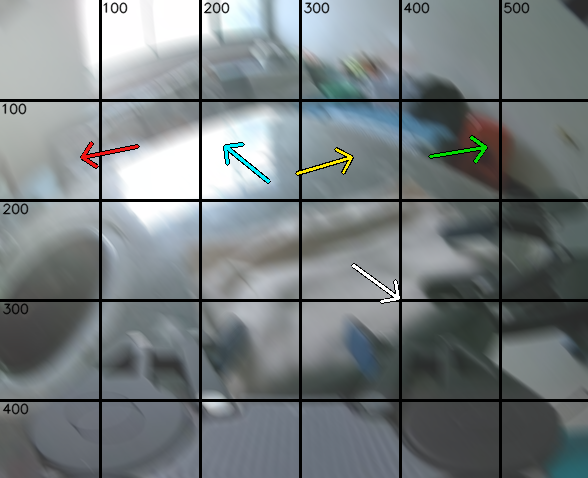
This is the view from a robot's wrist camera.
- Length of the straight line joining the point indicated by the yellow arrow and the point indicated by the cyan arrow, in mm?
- 230 mm.
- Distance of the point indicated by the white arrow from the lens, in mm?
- 181 mm.
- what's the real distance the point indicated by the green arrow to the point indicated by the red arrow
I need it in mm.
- 2380 mm.
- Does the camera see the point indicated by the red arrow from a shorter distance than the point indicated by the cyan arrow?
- No.
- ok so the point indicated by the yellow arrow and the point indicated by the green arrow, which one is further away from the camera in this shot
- The point indicated by the green arrow.
